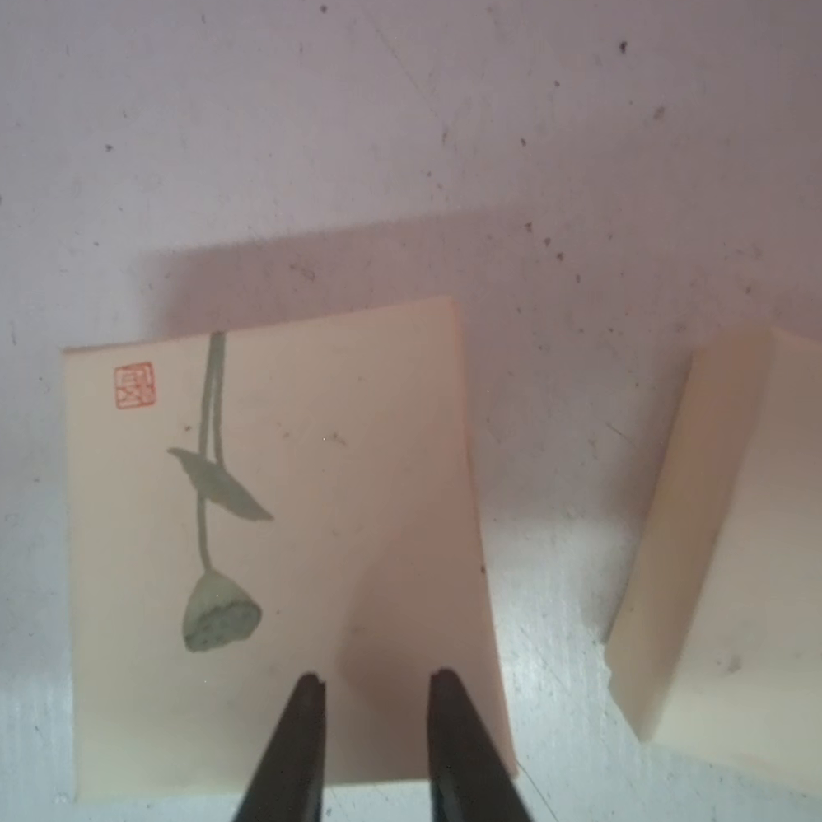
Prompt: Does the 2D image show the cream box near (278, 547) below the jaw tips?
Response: No.

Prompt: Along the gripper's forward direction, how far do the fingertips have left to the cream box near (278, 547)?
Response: 25 millimeters.

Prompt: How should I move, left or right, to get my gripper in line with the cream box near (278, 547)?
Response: Left.

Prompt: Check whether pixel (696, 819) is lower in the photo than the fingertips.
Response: Yes.

